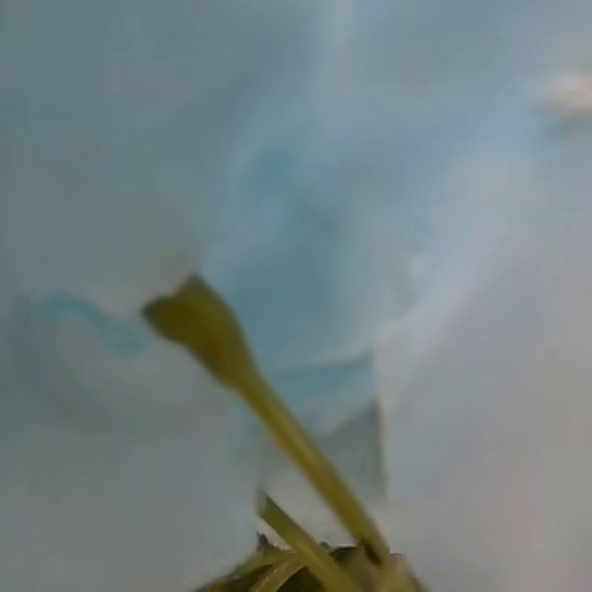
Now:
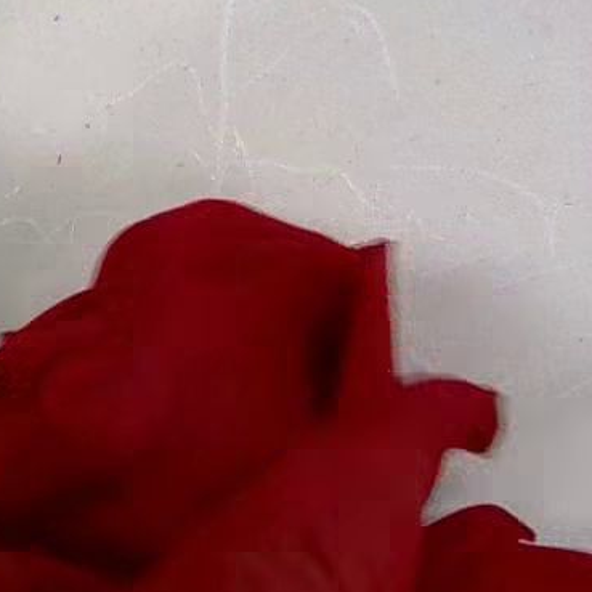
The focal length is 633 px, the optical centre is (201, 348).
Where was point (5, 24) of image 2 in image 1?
out of view
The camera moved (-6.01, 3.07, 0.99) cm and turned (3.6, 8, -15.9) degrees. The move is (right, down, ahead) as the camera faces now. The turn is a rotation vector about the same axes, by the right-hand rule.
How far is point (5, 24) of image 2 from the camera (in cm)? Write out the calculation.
In image 1: out of view, so can't triangulate
Estimated depth ≈ 10.0 cm
